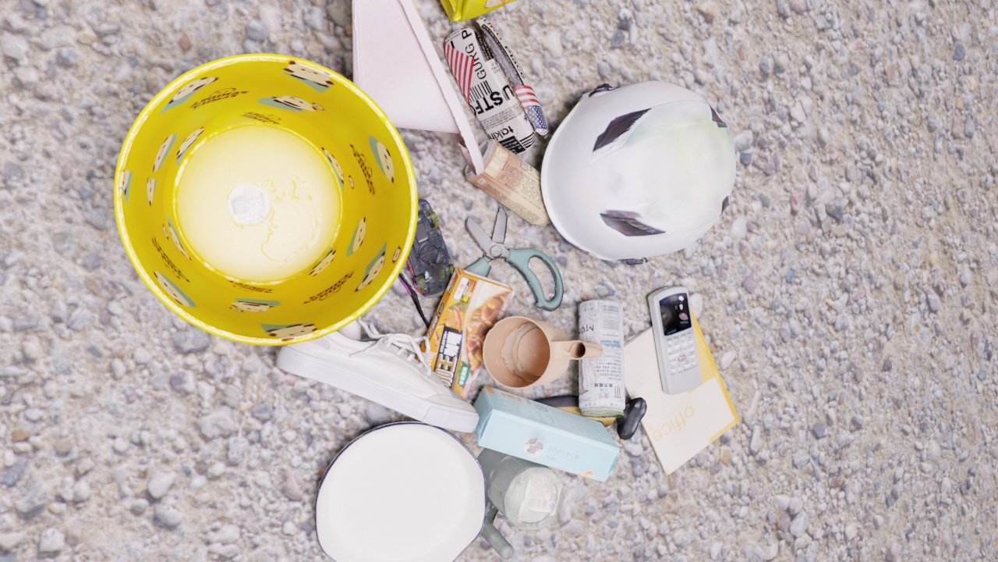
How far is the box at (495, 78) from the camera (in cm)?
86.1
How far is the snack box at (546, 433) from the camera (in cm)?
87.7
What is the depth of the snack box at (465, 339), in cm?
86.5
